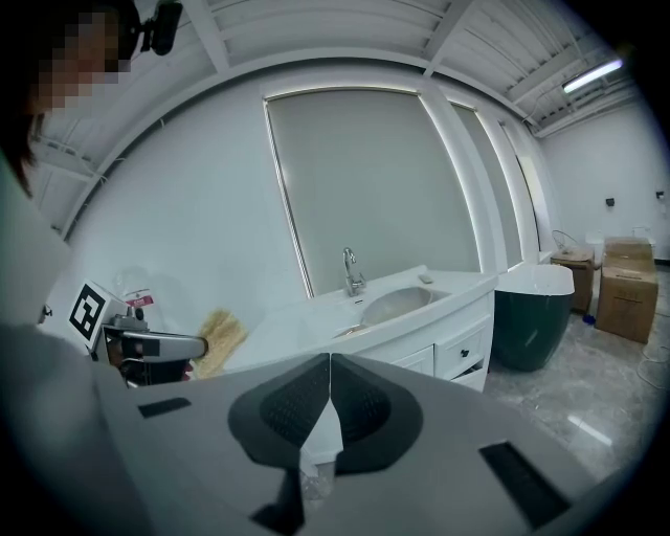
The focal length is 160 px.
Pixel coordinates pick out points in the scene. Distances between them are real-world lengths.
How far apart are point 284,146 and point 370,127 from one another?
0.713m

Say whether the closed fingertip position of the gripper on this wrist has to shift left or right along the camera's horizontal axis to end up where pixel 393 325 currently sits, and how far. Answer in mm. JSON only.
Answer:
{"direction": "right", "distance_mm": 170}

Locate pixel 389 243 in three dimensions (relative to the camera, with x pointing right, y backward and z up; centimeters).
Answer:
(38.4, -104.7, 19.4)

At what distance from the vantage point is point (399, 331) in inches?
16.32

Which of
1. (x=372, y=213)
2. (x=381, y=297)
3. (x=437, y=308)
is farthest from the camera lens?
(x=372, y=213)

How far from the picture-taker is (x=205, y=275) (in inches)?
29.56

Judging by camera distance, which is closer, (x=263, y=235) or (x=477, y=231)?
(x=263, y=235)

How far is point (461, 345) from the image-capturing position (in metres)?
0.454

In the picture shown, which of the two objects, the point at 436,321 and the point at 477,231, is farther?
the point at 477,231

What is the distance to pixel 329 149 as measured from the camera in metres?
0.971

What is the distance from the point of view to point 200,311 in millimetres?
745

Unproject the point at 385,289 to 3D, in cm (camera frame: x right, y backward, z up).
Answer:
(26.8, -79.8, -9.4)

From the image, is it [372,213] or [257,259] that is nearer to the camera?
[257,259]

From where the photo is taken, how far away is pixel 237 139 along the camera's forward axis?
75.4 cm

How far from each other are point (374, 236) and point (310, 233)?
423 millimetres

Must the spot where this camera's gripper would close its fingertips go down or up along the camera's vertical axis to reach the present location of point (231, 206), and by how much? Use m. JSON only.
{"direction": "up", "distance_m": 0.419}

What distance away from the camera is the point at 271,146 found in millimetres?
817

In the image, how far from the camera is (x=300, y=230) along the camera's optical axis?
0.962 m

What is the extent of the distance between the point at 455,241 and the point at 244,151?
1710mm

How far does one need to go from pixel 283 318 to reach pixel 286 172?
3.037 ft

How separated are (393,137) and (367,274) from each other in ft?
3.831

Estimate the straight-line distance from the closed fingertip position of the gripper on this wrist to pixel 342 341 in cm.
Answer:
31.7

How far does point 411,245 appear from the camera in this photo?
1073 mm

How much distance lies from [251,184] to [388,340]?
1.003 meters

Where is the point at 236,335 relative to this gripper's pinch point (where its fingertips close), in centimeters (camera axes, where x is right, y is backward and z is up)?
(-11.4, -6.3, -2.6)

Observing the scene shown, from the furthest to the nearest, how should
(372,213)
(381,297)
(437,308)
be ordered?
(372,213), (381,297), (437,308)

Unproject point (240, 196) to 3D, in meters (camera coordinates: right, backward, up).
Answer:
(-0.534, -0.771, 0.427)
